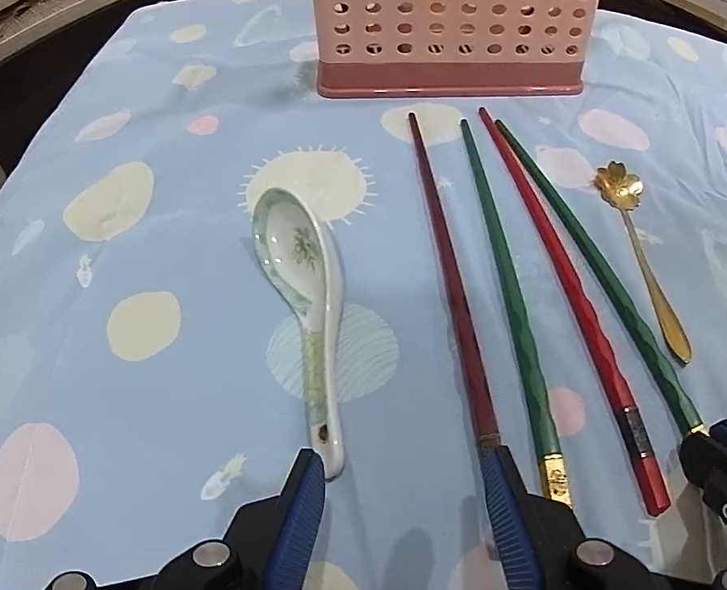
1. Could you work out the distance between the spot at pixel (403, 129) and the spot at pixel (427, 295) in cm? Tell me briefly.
Best guess: 12.2 centimetres.
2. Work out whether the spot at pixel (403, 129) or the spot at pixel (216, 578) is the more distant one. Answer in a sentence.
The farther one is the spot at pixel (403, 129).
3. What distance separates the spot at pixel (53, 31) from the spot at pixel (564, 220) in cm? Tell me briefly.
Around 50.7 centimetres.
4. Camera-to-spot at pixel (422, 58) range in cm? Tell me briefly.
Looks like 28.6 centimetres.
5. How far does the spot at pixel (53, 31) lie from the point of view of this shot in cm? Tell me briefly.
Roughly 38.5 centimetres from the viewpoint.
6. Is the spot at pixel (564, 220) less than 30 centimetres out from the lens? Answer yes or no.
yes
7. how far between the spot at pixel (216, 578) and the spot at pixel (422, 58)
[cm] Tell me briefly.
Just about 29.7 centimetres.
